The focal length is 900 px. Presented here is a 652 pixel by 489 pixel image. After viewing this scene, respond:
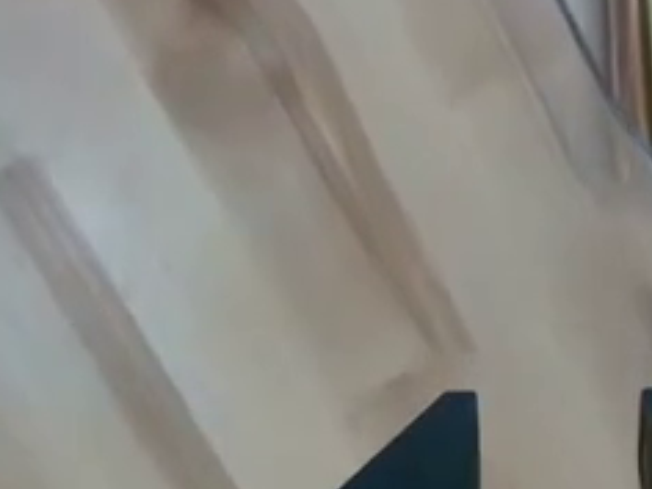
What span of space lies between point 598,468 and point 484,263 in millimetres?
92

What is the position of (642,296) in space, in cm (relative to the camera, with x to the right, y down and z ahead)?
(12.2, 2.0, 33.3)

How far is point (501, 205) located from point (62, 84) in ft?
0.511

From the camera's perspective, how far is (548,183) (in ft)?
1.084

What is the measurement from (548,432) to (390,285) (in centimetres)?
8.3

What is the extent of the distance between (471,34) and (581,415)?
0.149 m

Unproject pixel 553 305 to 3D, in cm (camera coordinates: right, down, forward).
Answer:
(8.7, 2.3, 33.2)

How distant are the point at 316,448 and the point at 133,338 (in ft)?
0.244

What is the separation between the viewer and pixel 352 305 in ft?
1.079

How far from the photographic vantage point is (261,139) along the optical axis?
0.325 metres

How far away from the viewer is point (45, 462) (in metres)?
0.326

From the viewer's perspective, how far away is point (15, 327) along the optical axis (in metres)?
0.324

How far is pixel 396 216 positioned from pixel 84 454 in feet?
0.446

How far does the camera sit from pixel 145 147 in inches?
12.75

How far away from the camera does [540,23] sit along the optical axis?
328mm

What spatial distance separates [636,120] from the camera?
12.92 inches

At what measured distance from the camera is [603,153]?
1.085ft

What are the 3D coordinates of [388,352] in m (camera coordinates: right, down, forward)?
(0.024, 0.039, 0.330)
